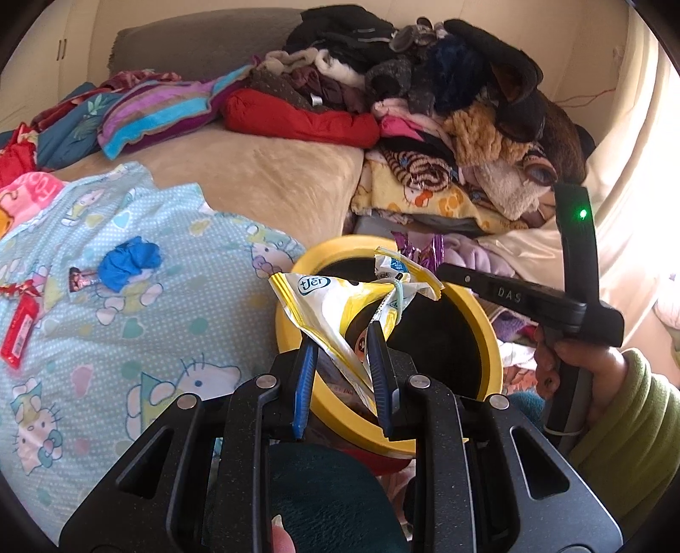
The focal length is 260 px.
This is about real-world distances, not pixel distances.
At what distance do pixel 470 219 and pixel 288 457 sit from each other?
859 mm

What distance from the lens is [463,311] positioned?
0.333 metres

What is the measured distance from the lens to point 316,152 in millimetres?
662

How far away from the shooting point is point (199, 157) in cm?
51.7

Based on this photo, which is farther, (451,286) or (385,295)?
(451,286)

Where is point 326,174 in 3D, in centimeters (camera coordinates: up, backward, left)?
(22.8, -58.8, 3.2)

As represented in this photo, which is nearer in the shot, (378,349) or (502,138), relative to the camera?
(378,349)

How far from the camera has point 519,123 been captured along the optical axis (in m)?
0.525

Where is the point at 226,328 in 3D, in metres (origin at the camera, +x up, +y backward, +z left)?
(-0.058, -0.241, 0.114)

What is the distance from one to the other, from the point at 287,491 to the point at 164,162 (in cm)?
64.9

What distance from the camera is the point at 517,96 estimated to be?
459 millimetres

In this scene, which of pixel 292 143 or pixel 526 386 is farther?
pixel 292 143

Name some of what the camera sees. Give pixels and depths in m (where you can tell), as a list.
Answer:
- pale blue cartoon sheet (127, 340): 0.187 m
- red packet (18, 331)
- crumpled blue scrap (129, 261): 0.238 m
- green sleeve (637, 425)
- yellow bin (488, 327): 0.304 m
- small dark wrapper (78, 279)

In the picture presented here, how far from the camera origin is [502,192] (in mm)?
682

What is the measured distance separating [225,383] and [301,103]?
0.811m

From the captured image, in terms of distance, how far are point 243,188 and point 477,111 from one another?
2.324ft

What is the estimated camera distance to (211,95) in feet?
2.083

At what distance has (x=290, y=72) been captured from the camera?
2.311 ft
